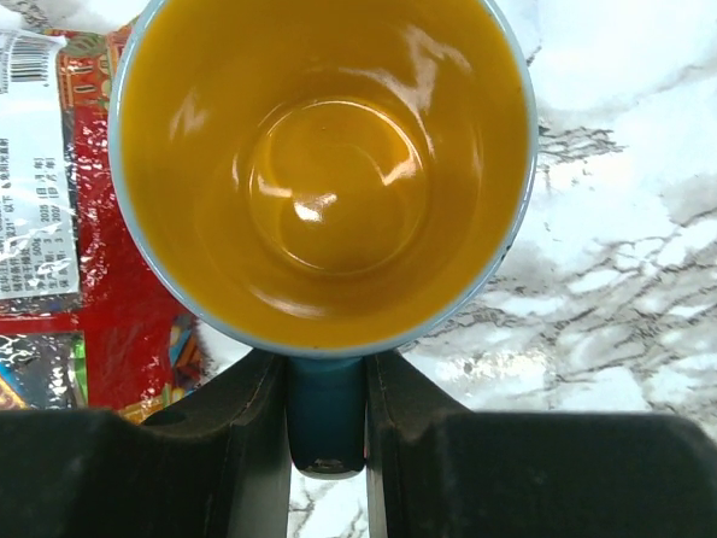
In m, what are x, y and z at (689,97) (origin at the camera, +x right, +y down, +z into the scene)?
(0.148, -0.077, 0.211)

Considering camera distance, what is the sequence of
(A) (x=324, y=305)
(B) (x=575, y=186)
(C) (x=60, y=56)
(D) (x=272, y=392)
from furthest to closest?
(B) (x=575, y=186) > (C) (x=60, y=56) > (A) (x=324, y=305) > (D) (x=272, y=392)

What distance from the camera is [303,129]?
13.5 cm

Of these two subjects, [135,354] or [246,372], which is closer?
[246,372]

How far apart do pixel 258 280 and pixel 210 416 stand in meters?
0.051

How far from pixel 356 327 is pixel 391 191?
49 mm

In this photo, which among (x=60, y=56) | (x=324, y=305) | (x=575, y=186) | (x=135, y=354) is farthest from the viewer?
(x=575, y=186)

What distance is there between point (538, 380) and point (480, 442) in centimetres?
20.6

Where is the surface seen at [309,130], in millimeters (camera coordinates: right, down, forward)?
(-14, -40, 135)

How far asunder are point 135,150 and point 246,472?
71 mm

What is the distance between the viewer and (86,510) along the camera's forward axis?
36mm

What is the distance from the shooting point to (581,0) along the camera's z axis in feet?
0.670

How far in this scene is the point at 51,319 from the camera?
0.539ft

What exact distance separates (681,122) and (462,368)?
0.487 ft

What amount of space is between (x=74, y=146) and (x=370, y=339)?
132 mm

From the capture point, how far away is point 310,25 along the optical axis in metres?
0.110

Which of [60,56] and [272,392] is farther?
[60,56]

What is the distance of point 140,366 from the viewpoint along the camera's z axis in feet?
0.604

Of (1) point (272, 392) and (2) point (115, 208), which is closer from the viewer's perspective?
(1) point (272, 392)

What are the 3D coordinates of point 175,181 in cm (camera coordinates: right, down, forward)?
(-4.3, -2.1, 11.1)

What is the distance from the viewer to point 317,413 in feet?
0.374

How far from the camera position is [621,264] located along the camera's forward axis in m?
0.218

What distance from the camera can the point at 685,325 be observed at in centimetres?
22.3
